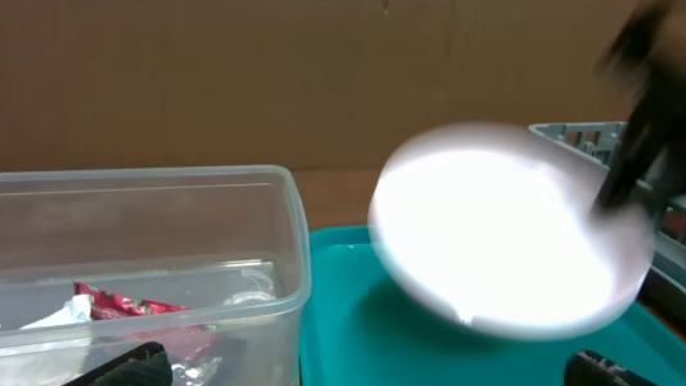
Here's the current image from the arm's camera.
lens-to-tray near (x=414, y=384) distance	29.5 centimeters.
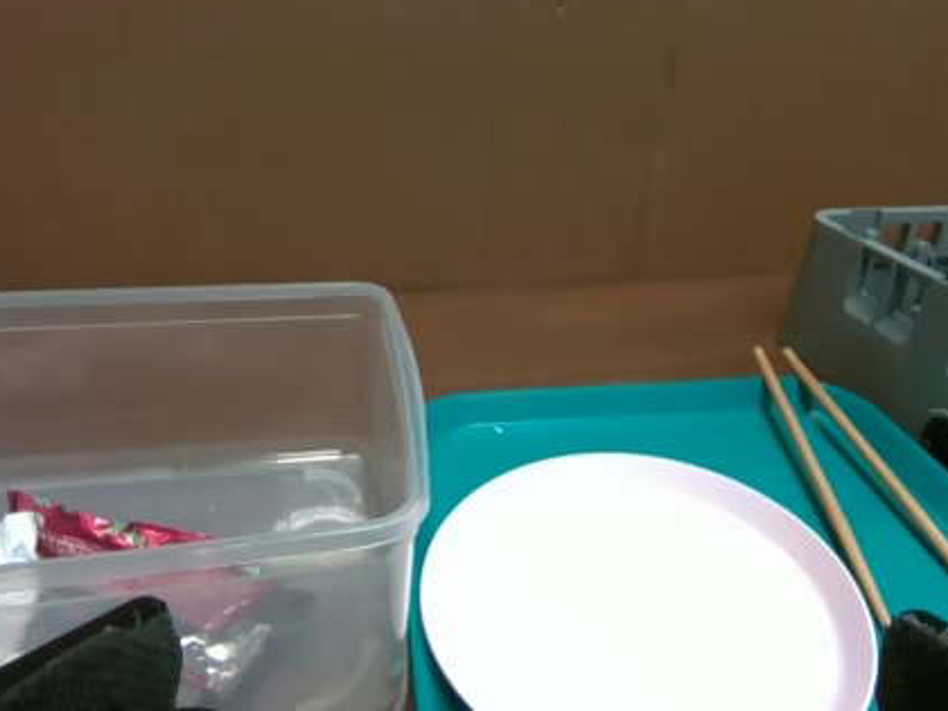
lens-to-white plate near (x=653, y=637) distance	30.7 centimeters.
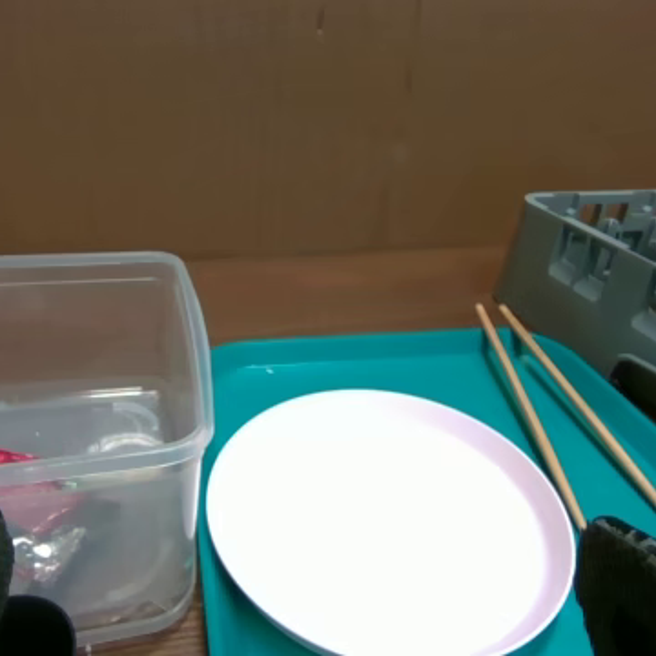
lens-to-white plate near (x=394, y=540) distance	30.6 centimeters.
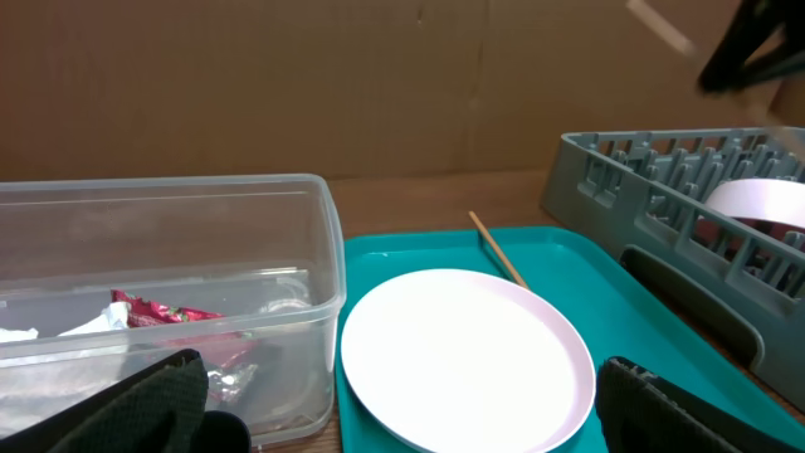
lens-to-tray near (x=627, y=326) distance	36.7 centimeters.
